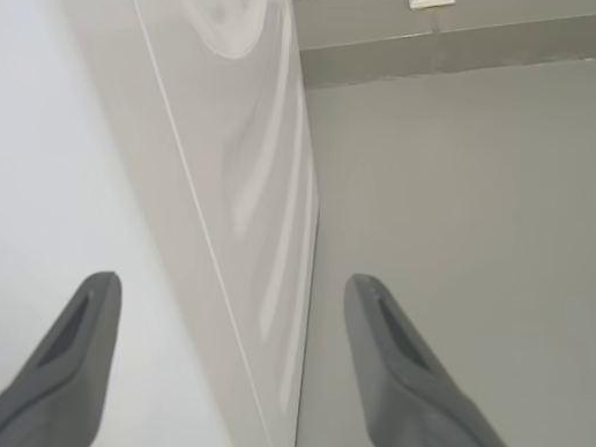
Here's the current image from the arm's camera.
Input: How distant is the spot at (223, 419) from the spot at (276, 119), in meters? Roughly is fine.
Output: ~0.27 m.
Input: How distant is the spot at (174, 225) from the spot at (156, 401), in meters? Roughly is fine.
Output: ~0.10 m.
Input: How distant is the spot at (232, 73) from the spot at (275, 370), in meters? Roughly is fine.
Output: ~0.23 m.
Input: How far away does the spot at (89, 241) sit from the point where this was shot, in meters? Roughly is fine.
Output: ~0.21 m.
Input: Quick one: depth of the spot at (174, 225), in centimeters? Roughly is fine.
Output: ~23 cm.
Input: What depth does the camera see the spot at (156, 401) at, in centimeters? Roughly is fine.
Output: ~27 cm.
